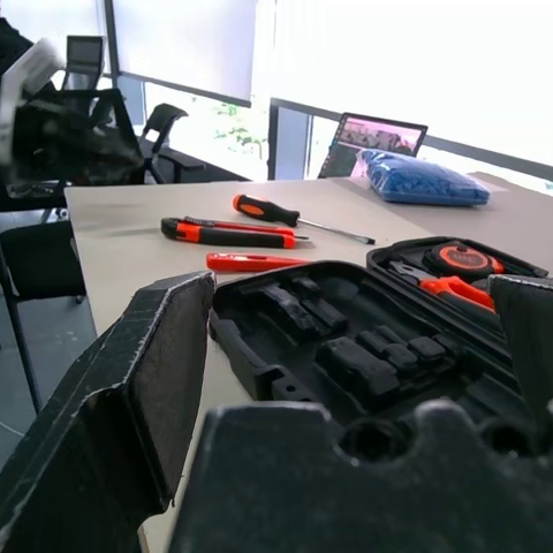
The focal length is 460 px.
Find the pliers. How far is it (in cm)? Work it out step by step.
Position in the image: (202, 230)
Opposite edges: (162, 227), (297, 241)
Size in the image = √((297 - 162)² + (241 - 227)²) = 136 px
Physical size ≈ 13.7 cm
Distance from the camera = focal length × physical size / size in the image = 460 × 13.7 / 136 = 46.3 cm
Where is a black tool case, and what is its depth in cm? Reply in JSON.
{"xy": [330, 305], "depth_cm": 34.0}
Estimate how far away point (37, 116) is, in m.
0.38
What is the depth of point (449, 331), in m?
0.31
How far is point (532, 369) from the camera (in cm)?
8.5
